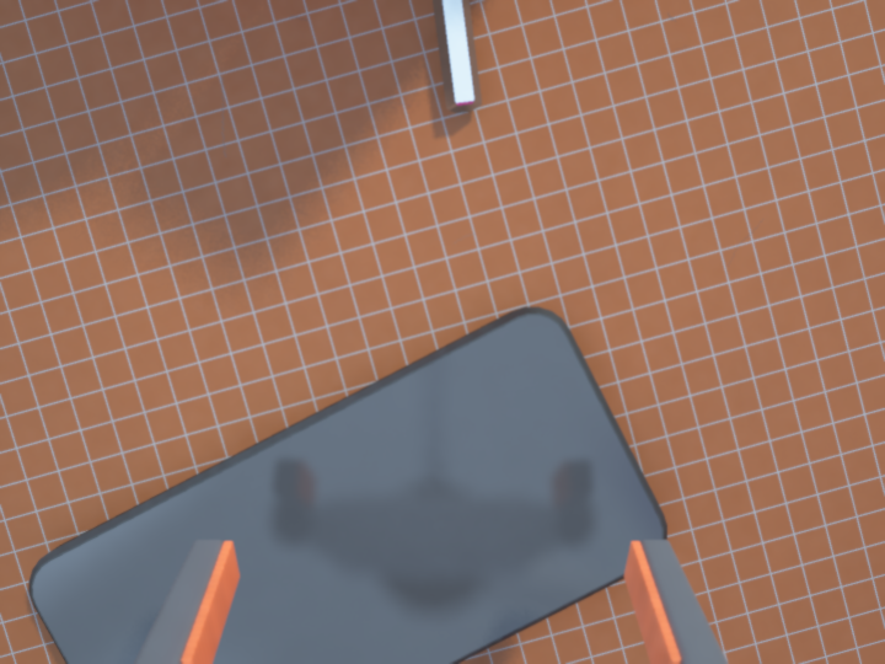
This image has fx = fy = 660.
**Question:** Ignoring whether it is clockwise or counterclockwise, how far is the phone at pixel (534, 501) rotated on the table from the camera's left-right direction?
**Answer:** Approx. 27 deg

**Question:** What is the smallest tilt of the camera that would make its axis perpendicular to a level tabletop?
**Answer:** Approx. 3 deg

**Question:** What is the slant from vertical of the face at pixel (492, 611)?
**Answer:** Approx. 90 deg

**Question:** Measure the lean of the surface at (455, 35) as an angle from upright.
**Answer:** Approx. 90 deg

